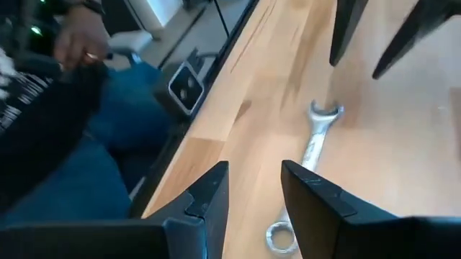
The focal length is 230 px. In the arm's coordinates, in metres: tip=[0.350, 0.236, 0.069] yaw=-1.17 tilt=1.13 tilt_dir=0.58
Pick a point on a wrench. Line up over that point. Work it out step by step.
Wrench: at (322, 118)
Spot straight below the gripper: (288, 226)
Error right in the picture ≈ 0.044 m
Error up in the picture ≈ 0.089 m
Picture right, in the arm's axes = (cos(yaw), sin(yaw)) = (cos(-1.17), sin(-1.17)) = (0.390, -0.921)
Picture up, in the arm's axes = (-sin(yaw), cos(yaw)) = (0.921, 0.390)
Move = error right × picture right + error up × picture up = 0.044 × (0.390, -0.921) + 0.089 × (0.921, 0.390) = (0.099, -0.006) m
New position = tip + move = (0.350, 0.236) + (0.099, -0.006) = (0.449, 0.230) m
Distance to move = √(0.099² + (-0.006)²) = 0.099 m
Lined up before the move (within 0.02 m)? 0.099 ≥ 0.02, so no
